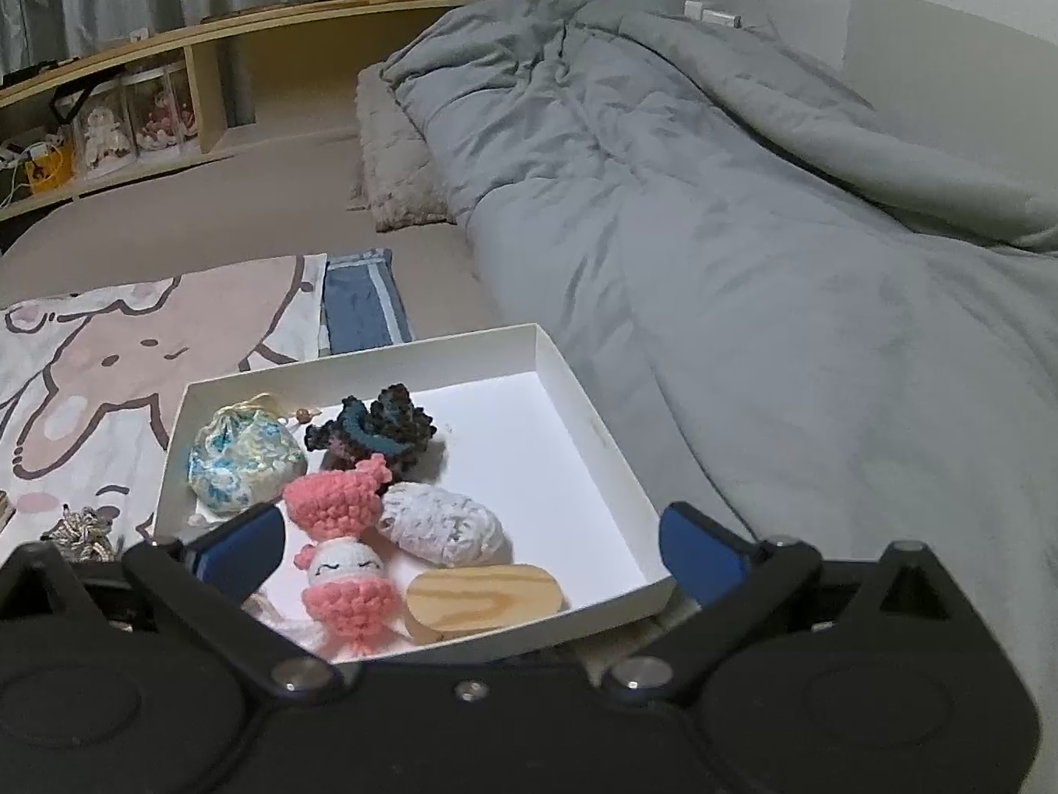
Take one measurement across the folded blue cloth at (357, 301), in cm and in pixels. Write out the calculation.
True size ~ 8.6 cm
Opposite edges: (322, 307), (399, 294)
Size in pixels = sqrt((399 - 322)**2 + (307 - 294)**2) = 78 px
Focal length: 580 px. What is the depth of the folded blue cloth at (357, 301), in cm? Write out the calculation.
Depth = focal length * true size / size in pixels = 580 * 8.6 / 78 = 63.9 cm
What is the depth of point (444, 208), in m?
0.844
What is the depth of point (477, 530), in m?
0.344
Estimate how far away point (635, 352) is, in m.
0.436
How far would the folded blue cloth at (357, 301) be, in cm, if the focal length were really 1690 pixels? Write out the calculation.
Depth = focal length * true size / size in pixels = 1690 * 8.6 / 78 = 186.3 cm
